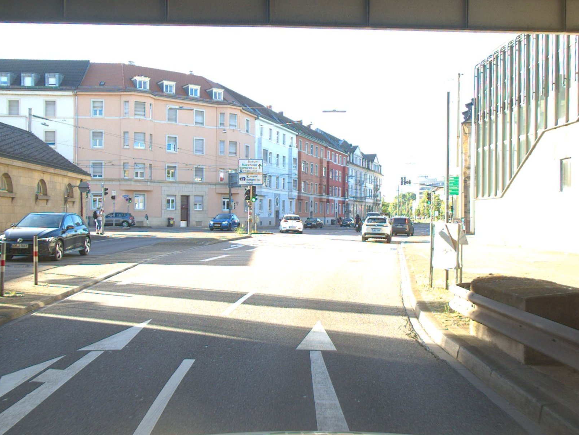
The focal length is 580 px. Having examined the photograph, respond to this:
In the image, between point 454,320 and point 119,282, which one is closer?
point 454,320

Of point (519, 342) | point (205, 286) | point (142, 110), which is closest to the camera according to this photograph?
point (519, 342)

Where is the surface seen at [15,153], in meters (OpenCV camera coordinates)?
(-12.94, -2.87, 27.51)

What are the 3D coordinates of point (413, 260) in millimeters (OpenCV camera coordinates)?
(3961, 1300, 18643)

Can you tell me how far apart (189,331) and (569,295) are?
4.44 m

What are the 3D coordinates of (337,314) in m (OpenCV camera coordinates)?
(0.73, 1.41, 8.99)

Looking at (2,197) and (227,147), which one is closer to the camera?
(2,197)

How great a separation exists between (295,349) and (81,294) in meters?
6.03

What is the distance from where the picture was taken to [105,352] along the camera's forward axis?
21.3 feet

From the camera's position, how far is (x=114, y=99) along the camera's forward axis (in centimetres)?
6699

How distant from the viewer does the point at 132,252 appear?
71.6ft

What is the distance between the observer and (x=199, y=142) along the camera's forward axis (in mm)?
73068

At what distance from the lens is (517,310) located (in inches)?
227

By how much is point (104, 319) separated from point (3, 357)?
6.99 feet

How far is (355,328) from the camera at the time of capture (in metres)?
7.86

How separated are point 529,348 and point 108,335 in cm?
493

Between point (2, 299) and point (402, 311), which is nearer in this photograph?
point (402, 311)

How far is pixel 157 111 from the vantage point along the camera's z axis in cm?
6947

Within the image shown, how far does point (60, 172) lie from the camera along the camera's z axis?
32321 millimetres

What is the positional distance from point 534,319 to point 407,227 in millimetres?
42883

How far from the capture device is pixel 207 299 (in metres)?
10.4

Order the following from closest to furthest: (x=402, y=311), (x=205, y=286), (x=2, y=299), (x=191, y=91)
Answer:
(x=402, y=311) → (x=2, y=299) → (x=205, y=286) → (x=191, y=91)

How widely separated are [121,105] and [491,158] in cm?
4778
